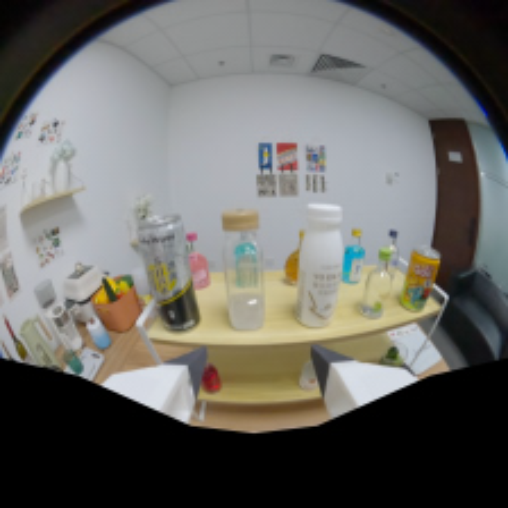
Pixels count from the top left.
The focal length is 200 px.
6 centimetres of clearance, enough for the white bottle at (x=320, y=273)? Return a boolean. true
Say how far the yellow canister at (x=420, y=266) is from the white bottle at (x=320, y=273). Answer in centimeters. 16.3
